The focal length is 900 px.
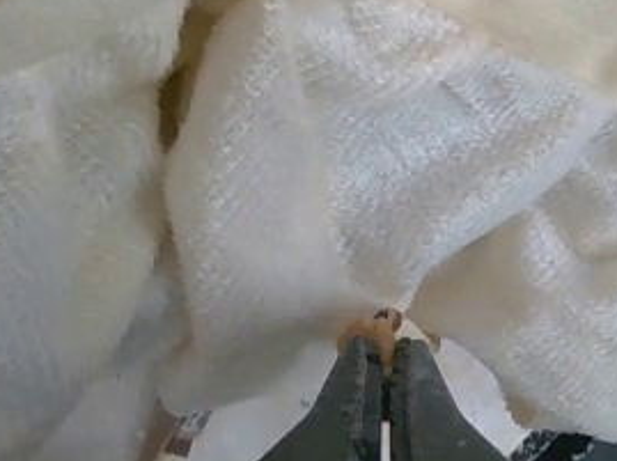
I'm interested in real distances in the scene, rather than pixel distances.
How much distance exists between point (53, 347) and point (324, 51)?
2.43 inches

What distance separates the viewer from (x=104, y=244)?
131mm

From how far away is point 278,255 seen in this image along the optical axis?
0.144 metres

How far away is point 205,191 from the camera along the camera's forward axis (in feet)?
0.443

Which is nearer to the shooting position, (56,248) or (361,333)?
(56,248)

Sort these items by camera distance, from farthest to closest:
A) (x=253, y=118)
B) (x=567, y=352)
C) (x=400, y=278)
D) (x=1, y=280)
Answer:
(x=567, y=352) → (x=400, y=278) → (x=253, y=118) → (x=1, y=280)

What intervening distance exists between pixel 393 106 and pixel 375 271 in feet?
0.095

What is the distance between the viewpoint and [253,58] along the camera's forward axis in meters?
0.135

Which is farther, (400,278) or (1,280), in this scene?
(400,278)

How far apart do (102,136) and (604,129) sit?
0.100 meters

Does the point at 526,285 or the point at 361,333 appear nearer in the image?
the point at 361,333

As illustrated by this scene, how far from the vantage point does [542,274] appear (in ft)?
0.596

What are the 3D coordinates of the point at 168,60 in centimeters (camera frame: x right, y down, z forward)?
(-2.1, -2.5, 13.6)

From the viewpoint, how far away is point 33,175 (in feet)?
0.385

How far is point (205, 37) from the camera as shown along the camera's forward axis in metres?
0.140

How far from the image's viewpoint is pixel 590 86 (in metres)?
0.166

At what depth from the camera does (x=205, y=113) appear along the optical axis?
13.5 cm

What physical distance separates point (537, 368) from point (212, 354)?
0.074 meters

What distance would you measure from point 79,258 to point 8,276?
1.4 centimetres

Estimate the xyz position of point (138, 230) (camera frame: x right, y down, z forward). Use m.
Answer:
(-0.025, 0.000, 0.135)

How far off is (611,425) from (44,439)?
0.120 meters

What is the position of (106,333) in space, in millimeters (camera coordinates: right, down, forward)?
(-28, 15, 129)

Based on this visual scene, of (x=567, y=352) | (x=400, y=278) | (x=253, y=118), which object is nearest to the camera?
(x=253, y=118)
